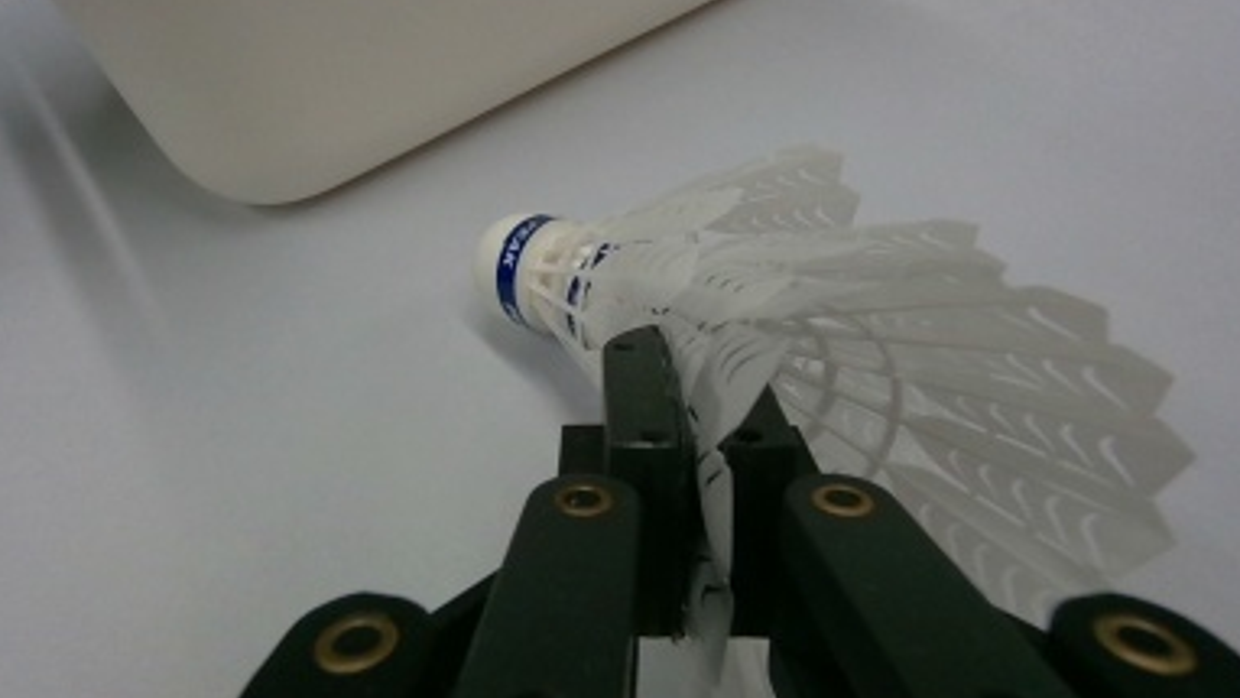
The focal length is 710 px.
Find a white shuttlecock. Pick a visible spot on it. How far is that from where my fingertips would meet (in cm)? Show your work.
Where the fingertips would meet: at (668, 384), depth ≈ 11.2 cm
White shuttlecock: at (949, 378), depth ≈ 12.6 cm
Forward = object depth − fingertip depth = 12.6 − 11.2 = 1.4 cm
Right of the fingertips ≈ 5.2 cm
Down from the fingertips ≈ 0.0 cm
Straight-line distance = √(forward² + right² + down²) = √(1.4² + 5.2² + 0.0²) = 5.4 cm
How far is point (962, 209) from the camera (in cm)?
18.4
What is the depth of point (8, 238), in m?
0.213
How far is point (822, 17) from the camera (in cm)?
25.6
